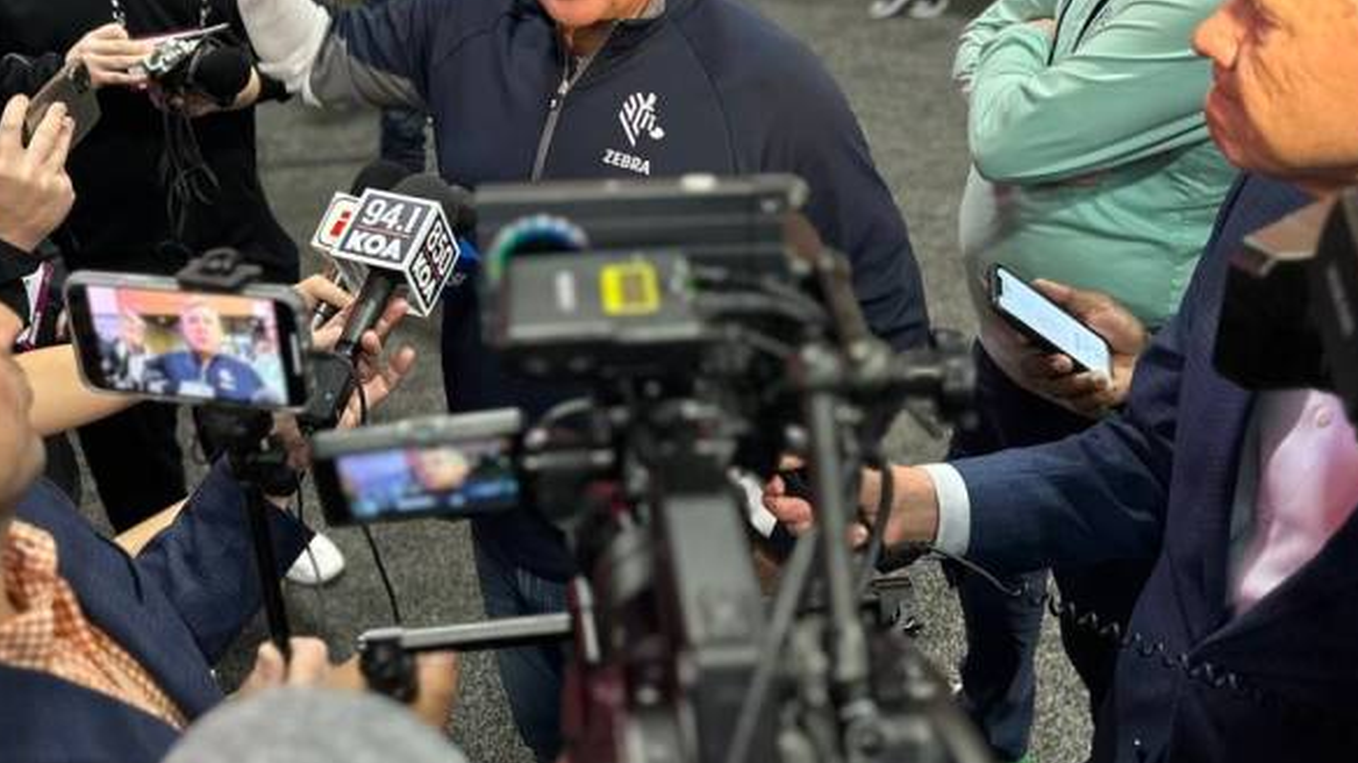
| depth of the smartphone at (187, 340) | 101 cm. |
| deeper of point (775, 222) and the tripod at (249, 447) | The tripod at (249, 447). |
| distance camera to the microphone at (394, 268) | 120 cm. |
| closer to camera (point (749, 150) vs point (670, 310)) | Point (670, 310). |
